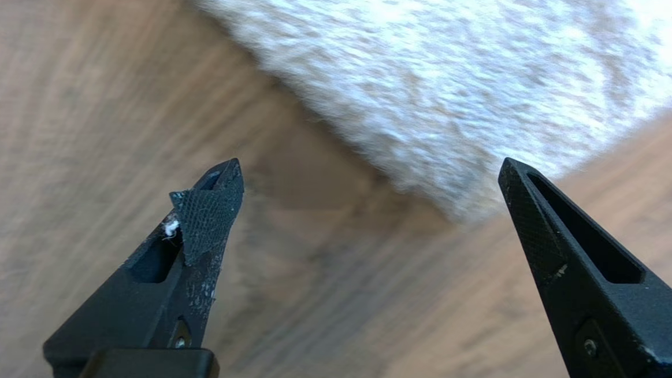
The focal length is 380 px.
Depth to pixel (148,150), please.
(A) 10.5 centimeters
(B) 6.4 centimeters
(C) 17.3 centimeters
C

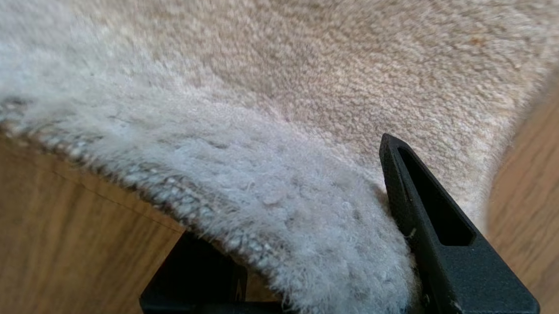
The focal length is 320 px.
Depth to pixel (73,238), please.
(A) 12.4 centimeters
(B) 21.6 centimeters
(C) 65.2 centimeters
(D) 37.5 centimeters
B

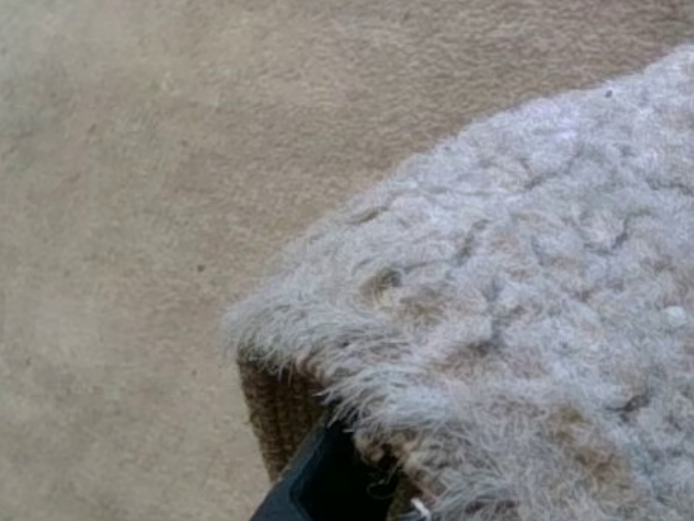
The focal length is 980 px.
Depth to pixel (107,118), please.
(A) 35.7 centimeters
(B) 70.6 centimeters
B

